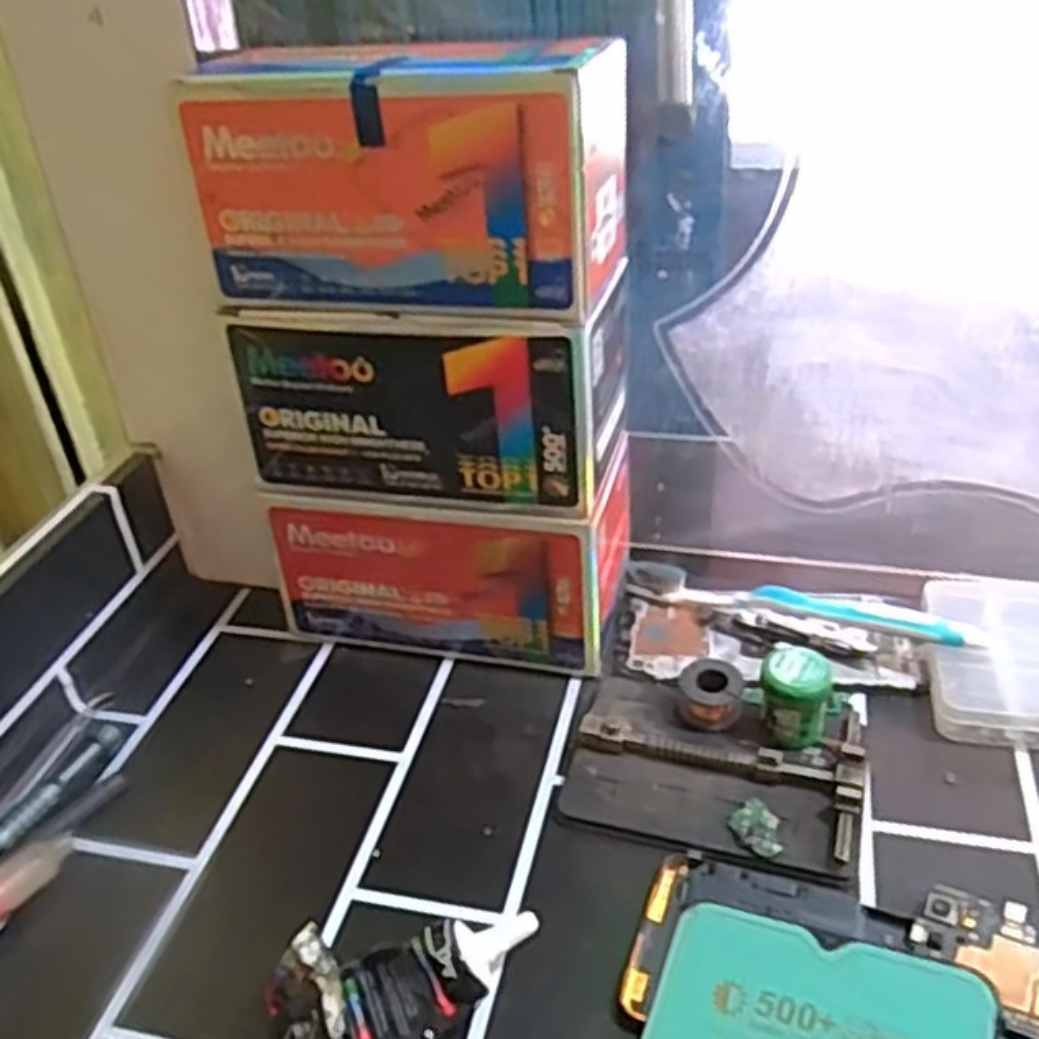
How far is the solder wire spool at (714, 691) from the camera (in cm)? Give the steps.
Edge pixels: (710, 658), (710, 732)
Physical size ≈ 3.6 cm
Size in the image = 732 − 658 = 74 px
Focal length ≈ 1000 px
Distance = focal length × physical size / size in the image = 1000 × 3.6 / 74 = 48.6 cm
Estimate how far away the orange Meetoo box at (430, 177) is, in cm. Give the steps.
Edge pixels: (192, 174), (625, 174)
Physical size ≈ 19.1 cm
Size in the image = 625 − 192 = 433 px
Distance = focal length × physical size / size in the image = 1000 × 19.1 / 433 = 44.1 cm
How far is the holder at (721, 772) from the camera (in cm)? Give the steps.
Edge pixels: (576, 730), (867, 796)
Physical size ≈ 13.7 cm
Size in the image = √((867 − 576)² + (796 − 730)²) = 298 px
Distance = focal length × physical size / size in the image = 1000 × 13.7 / 298 = 46.0 cm
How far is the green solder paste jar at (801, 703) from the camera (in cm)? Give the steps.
Edge pixels: (796, 645), (796, 750)
Physical size ≈ 4.9 cm
Size in the image = 750 − 645 = 105 px
Distance = focal length × physical size / size in the image = 1000 × 4.9 / 105 = 46.7 cm
